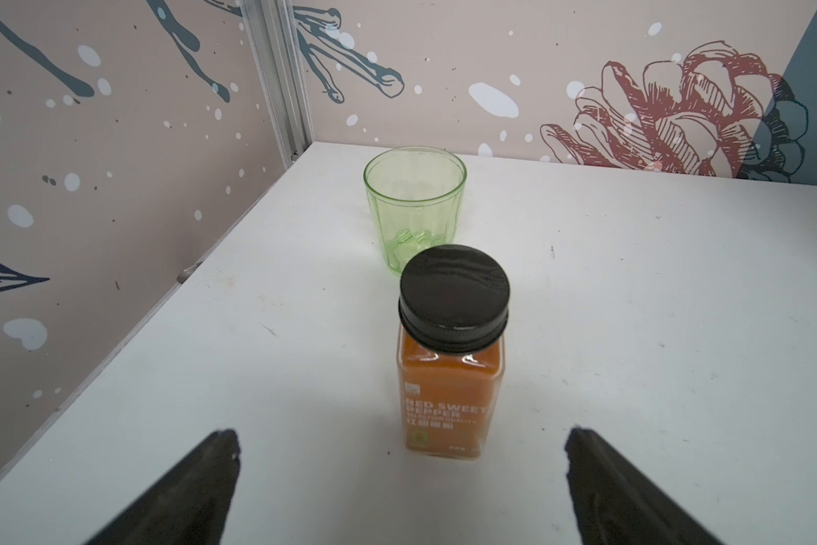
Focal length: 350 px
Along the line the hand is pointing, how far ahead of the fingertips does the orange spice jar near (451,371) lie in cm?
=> 3.6
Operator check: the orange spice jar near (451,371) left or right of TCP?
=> right
